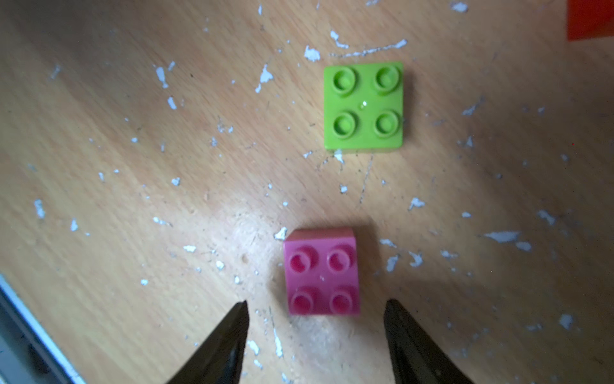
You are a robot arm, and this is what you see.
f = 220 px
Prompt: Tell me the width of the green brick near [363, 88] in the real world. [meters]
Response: 0.032 m.

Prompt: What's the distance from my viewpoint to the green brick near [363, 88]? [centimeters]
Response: 8.8 cm.

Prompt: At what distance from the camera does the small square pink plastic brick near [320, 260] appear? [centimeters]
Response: 9.1 cm.

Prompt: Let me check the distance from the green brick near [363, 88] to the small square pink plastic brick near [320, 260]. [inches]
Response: 2.7 in.

